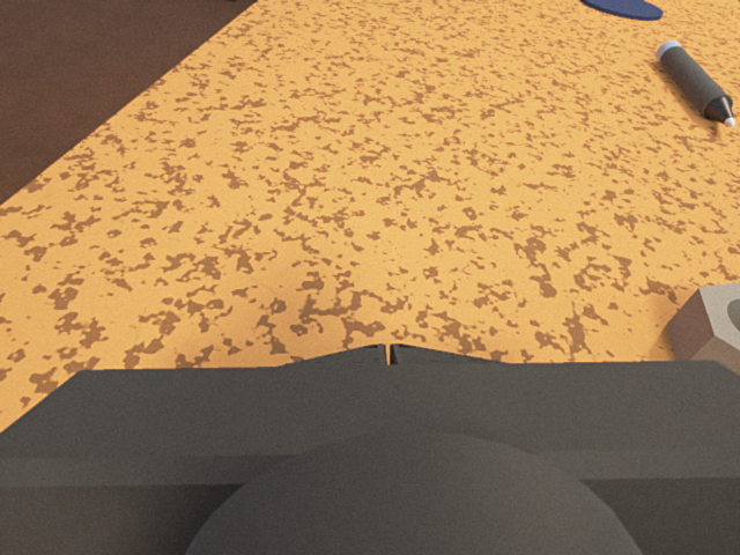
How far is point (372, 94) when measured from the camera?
0.291 m

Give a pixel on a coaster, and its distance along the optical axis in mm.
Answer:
(627,8), 500 mm

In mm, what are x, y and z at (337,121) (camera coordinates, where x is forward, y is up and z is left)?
(261, 85, 18)

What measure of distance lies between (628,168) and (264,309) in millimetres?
218

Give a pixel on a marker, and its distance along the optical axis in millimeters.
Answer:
[696, 83], 333 millimeters

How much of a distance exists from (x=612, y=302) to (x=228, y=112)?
0.207m

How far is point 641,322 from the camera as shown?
17.9cm

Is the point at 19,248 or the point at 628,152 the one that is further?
the point at 628,152

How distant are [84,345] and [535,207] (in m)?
0.191

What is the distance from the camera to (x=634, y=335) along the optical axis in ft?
0.571

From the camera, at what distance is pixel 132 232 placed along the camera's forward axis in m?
0.181

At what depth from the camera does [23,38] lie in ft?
5.598

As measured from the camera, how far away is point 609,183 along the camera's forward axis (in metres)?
0.249

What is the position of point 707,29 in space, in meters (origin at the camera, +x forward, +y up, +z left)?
(0.495, 0.258, -0.350)

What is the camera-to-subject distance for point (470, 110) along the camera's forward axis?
0.291 meters

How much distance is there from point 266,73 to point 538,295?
215 millimetres

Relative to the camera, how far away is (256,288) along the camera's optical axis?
16.8 cm

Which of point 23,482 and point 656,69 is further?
point 656,69

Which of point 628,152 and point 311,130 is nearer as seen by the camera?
point 311,130
